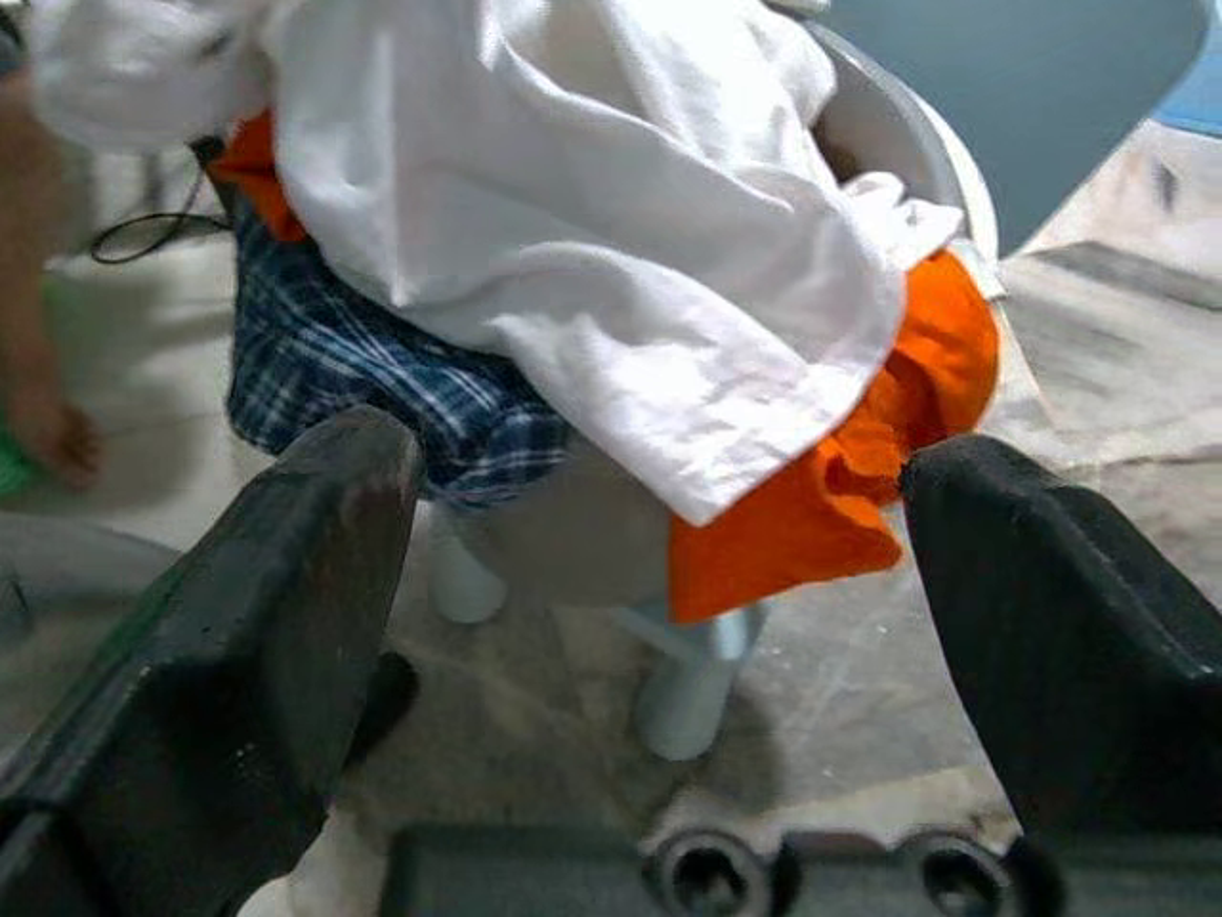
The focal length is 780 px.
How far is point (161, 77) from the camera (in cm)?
26.4
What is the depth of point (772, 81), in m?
0.294
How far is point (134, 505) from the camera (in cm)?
88.5
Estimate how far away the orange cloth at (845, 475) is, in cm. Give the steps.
Real size ≈ 16.5 cm
Edge pixels: (709, 617), (993, 324)
Size in pixels = sqrt((993 - 709)^2 + (617 - 324)^2) = 408 px
Distance = focal length * real size / size in pixels = 780 * 16.5 / 408 = 31.5 cm
